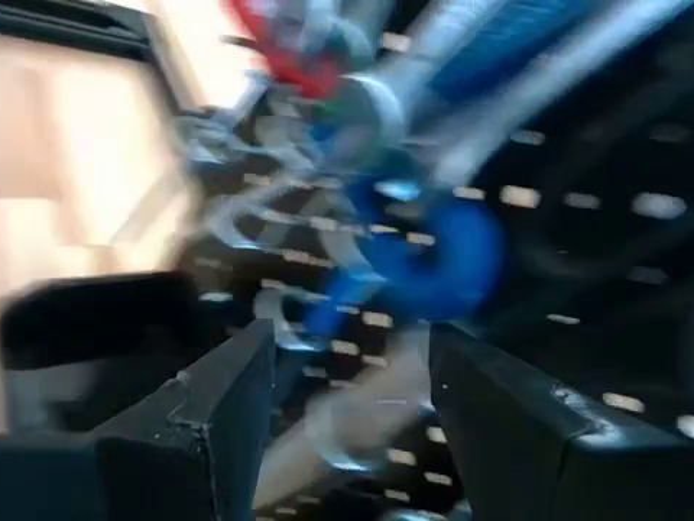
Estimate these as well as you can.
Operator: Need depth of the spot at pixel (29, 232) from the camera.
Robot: 35.5 centimeters
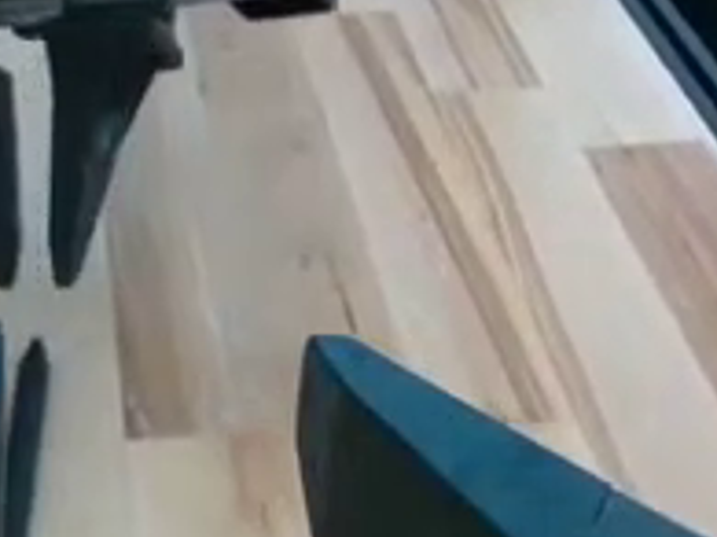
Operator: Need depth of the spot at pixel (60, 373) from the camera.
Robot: 36.2 centimeters
